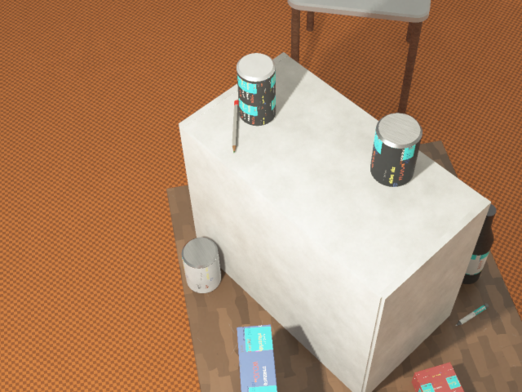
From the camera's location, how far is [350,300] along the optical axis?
1302mm

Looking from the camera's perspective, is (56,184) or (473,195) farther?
(56,184)

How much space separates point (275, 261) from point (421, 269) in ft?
0.983

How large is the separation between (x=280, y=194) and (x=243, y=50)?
5.754ft

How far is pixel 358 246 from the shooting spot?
4.160 ft

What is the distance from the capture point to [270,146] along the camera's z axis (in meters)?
1.393

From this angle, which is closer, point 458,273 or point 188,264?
point 458,273

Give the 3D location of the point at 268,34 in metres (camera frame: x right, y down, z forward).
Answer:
(0.030, -0.616, 3.042)

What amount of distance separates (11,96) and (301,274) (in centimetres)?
184.3

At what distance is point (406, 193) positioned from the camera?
4.352 feet

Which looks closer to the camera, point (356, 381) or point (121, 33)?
point (356, 381)

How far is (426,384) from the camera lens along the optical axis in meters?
1.498

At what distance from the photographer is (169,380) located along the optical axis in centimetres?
222.3

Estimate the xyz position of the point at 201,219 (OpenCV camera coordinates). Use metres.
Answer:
(-0.121, 0.047, 1.622)

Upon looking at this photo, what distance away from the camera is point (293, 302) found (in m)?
1.504

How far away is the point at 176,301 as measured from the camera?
93.27 inches

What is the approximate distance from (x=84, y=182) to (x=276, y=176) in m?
1.425
